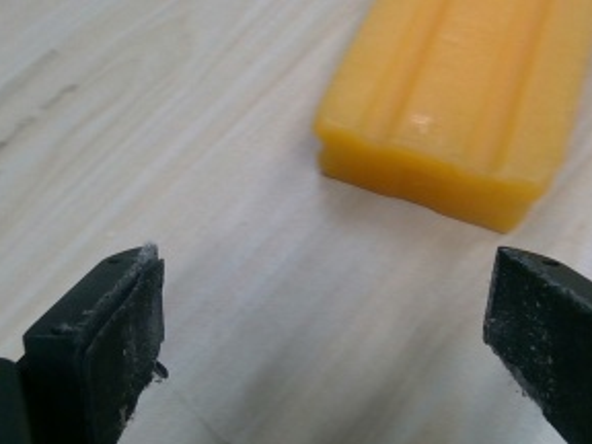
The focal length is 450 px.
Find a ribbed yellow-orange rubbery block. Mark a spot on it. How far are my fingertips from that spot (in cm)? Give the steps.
Where the fingertips would meet: pixel (323, 274), depth ≈ 11.4 cm
Ribbed yellow-orange rubbery block: pixel (447, 109), depth ≈ 13.2 cm
Ahead = object depth - fingertip depth = 13.2 - 11.4 = 1.8 cm
Right of the fingertips ≈ 3.8 cm
Down from the fingertips ≈ -4.7 cm
Total distance = √(ahead² + right² + down²) = √(1.8² + 3.8² + (-4.7)²) = 6.3 cm
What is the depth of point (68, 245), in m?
0.164
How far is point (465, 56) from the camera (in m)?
0.139
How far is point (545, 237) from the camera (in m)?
0.146
